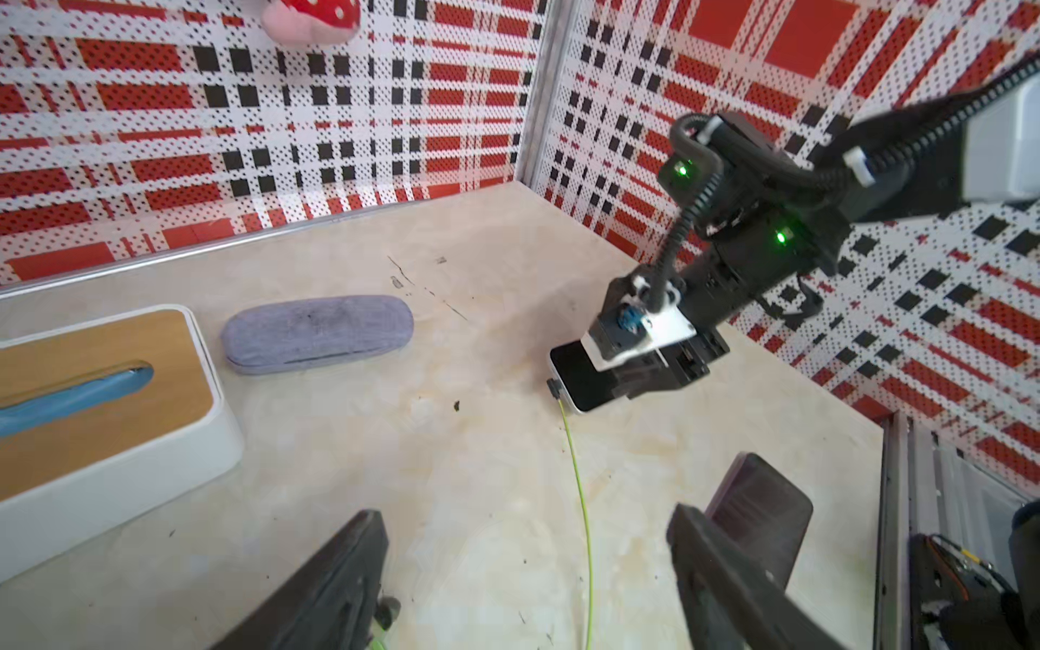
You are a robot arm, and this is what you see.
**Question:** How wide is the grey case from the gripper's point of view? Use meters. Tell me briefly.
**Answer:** The grey case: about 0.061m.

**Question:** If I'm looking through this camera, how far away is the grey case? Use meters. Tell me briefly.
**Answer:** 0.328m from the camera.

